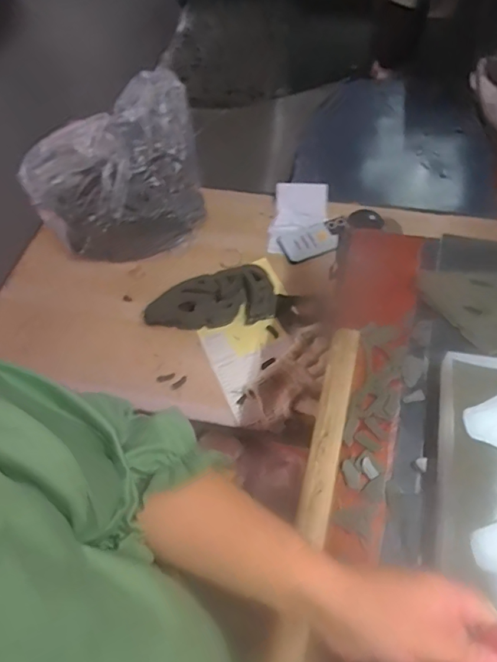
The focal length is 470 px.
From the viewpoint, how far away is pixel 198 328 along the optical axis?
37.83 inches

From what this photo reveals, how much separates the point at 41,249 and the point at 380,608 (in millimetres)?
1005

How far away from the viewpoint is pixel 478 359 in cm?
51.7

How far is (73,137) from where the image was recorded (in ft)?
3.300

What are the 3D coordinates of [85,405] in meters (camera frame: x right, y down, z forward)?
(-0.107, 0.050, 0.312)

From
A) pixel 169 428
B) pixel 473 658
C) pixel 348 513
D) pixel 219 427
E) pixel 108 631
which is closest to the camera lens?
pixel 108 631

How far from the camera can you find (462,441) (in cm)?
46.7

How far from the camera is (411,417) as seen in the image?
0.526m

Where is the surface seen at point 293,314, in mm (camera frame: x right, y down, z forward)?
(91, -32, 959)

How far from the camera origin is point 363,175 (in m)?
1.574

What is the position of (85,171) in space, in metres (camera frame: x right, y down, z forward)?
(-0.341, -0.334, 1.036)

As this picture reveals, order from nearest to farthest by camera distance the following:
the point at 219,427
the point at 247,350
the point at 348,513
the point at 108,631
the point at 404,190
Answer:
the point at 108,631, the point at 348,513, the point at 219,427, the point at 247,350, the point at 404,190

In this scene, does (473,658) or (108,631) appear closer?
(108,631)

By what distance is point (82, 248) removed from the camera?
3.439 feet

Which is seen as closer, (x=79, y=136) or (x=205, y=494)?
(x=205, y=494)

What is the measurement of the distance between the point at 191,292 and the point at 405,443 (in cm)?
56.9

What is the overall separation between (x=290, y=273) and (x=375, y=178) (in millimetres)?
733

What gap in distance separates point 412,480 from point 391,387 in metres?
0.114

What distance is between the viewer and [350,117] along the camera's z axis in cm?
168.7

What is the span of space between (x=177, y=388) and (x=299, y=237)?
454 millimetres

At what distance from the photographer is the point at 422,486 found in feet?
1.572

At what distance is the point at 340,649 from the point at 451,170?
1619 mm

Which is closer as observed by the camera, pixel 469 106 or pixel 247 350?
pixel 247 350
